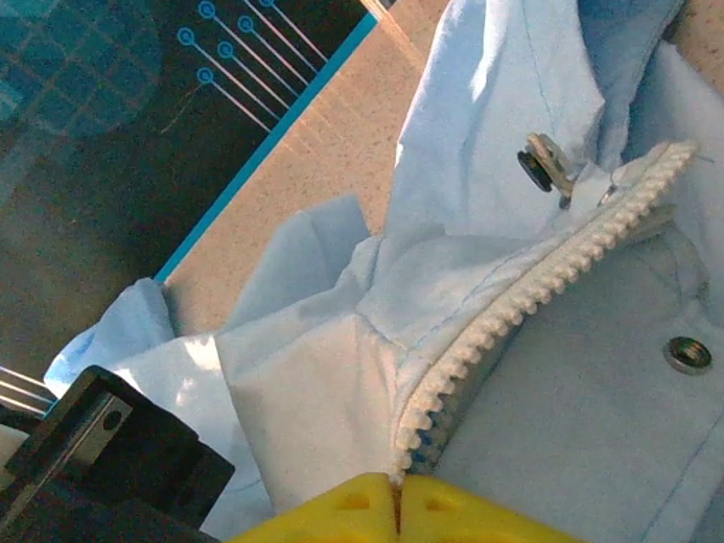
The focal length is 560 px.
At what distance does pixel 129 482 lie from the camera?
168 mm

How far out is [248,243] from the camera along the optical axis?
0.527m

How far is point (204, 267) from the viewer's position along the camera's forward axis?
1.875 feet

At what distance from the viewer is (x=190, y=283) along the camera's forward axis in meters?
0.578

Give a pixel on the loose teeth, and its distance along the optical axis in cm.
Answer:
(546,286), 10.0 cm

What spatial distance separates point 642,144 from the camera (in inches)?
9.50

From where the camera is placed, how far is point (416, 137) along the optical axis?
31.7 centimetres

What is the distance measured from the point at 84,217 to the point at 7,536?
590 millimetres

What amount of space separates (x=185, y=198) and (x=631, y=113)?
558mm

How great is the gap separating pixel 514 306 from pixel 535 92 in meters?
0.176

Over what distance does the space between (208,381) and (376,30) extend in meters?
0.417

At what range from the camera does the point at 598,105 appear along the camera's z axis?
0.700ft

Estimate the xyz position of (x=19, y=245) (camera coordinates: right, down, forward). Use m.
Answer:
(-0.387, -0.029, 0.645)

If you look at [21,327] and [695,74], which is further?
[21,327]

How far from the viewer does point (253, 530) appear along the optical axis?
0.232ft

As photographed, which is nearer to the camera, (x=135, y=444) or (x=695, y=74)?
(x=135, y=444)

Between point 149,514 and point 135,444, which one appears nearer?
point 149,514

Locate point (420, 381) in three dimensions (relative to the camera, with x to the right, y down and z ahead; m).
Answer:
(0.010, 0.019, 0.093)
